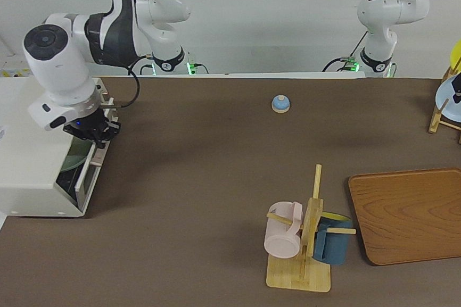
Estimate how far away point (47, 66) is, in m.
0.555
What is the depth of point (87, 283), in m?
0.813
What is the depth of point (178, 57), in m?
1.276
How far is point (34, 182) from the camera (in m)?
0.746
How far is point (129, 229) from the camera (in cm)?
89.6
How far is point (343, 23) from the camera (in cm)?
178.0
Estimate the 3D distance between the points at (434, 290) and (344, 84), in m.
0.733
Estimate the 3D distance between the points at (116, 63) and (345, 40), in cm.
147.5
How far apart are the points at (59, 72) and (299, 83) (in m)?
0.824
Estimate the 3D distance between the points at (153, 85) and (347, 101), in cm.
71.6
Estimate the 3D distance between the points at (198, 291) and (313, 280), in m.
0.286
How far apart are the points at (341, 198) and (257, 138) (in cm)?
32.8
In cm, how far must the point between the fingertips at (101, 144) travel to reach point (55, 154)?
10.3
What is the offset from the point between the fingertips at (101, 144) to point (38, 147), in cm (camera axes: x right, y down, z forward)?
-12.7, 0.6, -5.3
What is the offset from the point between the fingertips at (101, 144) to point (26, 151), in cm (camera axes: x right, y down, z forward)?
-14.8, 1.5, -6.1
